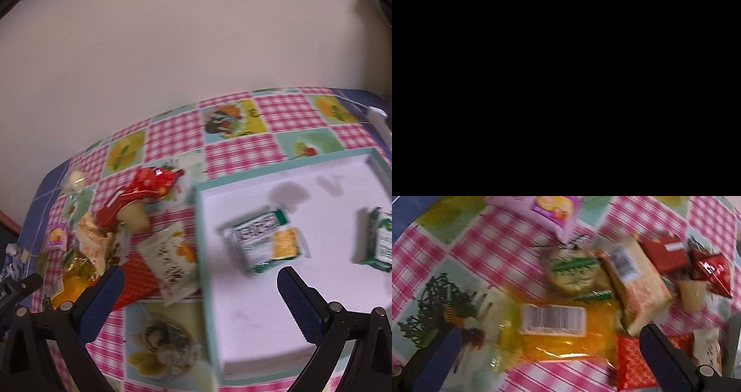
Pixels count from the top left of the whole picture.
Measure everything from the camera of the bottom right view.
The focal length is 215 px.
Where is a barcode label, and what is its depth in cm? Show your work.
Pixel: (553, 322)
Edges: (519, 319), (586, 322)
Span in the image = √((586 − 519)² + (322 − 319)²) = 67 px
True span ≈ 5.2 cm
Distance from the camera = focal length × true span / span in the image = 215 × 5.2 / 67 = 16.7 cm
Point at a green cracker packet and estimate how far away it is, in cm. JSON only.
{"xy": [574, 270], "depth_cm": 20.6}
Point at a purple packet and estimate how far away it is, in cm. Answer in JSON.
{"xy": [539, 200], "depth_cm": 21.8}
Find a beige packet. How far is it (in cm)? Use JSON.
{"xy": [637, 284], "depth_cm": 19.4}
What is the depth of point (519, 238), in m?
0.237
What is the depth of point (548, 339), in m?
0.155
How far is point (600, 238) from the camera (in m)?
0.254
